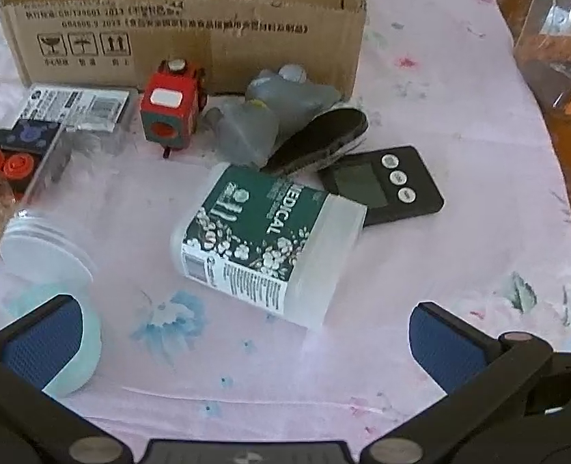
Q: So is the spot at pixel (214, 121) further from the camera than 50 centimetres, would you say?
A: No.
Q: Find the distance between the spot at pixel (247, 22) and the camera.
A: 29.4 centimetres.
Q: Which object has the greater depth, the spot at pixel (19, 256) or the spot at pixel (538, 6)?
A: The spot at pixel (538, 6).
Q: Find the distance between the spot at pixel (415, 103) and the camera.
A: 35.8 centimetres.
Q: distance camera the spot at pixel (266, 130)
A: 28.7 centimetres.
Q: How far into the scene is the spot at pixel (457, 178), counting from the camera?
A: 31.9 centimetres.
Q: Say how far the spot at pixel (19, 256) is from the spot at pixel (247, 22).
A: 19.2 centimetres.
